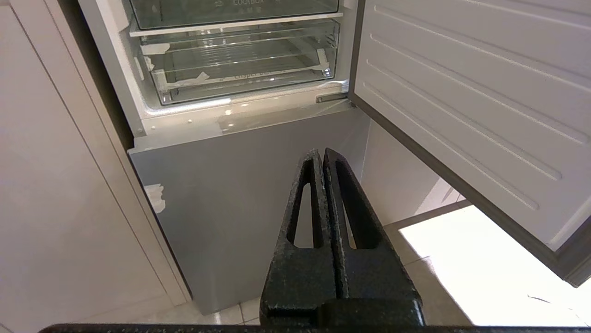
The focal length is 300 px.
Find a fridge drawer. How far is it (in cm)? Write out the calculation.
Position in the image: (212, 63)
Opposite edges: (149, 70), (336, 51)
Apparent size = sqrt((336 - 149)^2 + (70 - 51)^2) = 188 px
True size: about 43.8 cm
Depth = focal length * true size / apparent size = 300 * 43.8 / 188 = 69.9 cm
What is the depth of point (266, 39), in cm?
67.6
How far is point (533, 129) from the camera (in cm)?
37.8
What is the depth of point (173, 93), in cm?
67.9
